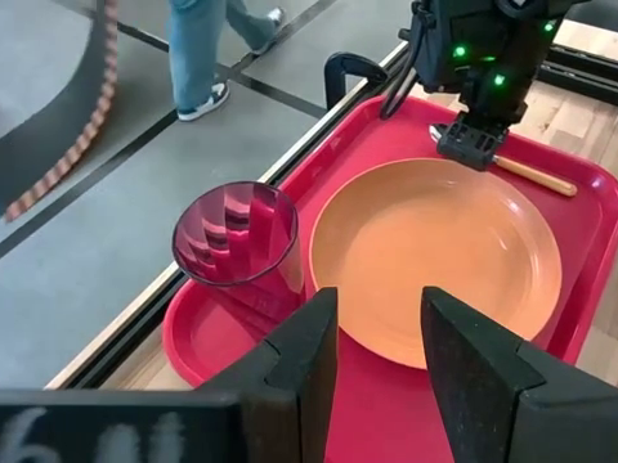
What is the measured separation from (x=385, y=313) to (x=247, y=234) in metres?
0.162

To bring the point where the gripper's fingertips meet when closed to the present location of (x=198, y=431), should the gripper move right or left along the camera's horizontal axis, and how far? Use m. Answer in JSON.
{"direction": "left", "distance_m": 0.030}

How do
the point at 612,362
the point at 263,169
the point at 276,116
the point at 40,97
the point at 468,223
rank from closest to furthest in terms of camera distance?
the point at 612,362
the point at 468,223
the point at 263,169
the point at 276,116
the point at 40,97

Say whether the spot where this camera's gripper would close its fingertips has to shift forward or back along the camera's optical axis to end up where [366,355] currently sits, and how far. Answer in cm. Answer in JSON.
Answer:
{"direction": "forward", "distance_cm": 28.6}

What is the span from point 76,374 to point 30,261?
1.553m

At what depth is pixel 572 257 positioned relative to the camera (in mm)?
422

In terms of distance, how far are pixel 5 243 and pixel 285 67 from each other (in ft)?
4.890

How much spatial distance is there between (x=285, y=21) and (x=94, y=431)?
274.4 cm

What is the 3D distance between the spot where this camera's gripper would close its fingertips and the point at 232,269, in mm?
259

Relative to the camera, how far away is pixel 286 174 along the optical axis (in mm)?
525

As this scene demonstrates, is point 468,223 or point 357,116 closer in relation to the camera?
point 468,223

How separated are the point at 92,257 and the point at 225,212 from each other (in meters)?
1.540

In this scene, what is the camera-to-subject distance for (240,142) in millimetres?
1931

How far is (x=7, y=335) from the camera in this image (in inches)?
59.96

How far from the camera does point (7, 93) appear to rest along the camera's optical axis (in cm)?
232.2

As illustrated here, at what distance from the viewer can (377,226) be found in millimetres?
473

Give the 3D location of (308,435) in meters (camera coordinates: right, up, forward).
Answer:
(0.000, -0.032, 0.065)

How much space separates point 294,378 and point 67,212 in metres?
2.028

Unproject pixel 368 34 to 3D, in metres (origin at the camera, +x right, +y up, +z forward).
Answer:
(0.338, 1.107, 2.311)

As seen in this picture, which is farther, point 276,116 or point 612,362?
point 276,116

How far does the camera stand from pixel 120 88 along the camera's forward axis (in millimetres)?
2273

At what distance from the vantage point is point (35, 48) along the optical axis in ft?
8.385

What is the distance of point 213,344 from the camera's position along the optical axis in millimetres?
419

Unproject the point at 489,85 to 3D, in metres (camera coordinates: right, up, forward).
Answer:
(0.172, 0.139, 0.382)

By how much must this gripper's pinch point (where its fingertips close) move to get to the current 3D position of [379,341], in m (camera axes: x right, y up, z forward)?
(0.045, -0.081, 0.269)

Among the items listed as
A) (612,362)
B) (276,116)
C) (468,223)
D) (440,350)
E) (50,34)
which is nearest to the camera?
(440,350)

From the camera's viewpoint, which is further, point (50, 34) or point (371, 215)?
point (50, 34)
